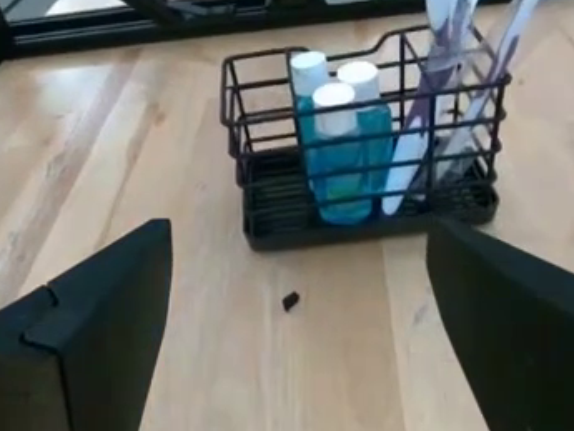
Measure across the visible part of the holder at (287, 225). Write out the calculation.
Actual size ≈ 15.0 cm
Edge pixels: (230, 155), (503, 116)
Apparent size = √((503 - 230)² + (155 - 116)²) = 276 px
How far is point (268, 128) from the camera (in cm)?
44.5
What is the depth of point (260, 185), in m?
0.357
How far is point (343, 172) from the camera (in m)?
0.301
